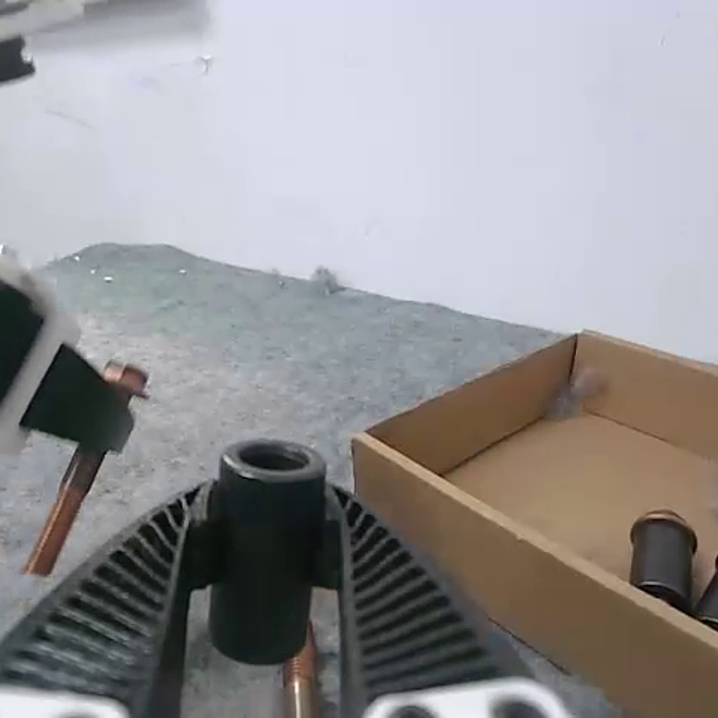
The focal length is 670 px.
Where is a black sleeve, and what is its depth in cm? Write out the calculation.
Position in the image: (268, 558)
Endpoints: (268, 665), (278, 439)
Size in pixels = sqrt((278 - 268)^2 + (665 - 439)^2) = 226 px
True size: about 4.1 cm
Depth = focal length * true size / size in pixels = 670 * 4.1 / 226 = 12.2 cm
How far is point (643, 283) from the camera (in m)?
0.412
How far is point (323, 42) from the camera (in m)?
0.495
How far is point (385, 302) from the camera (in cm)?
51.9
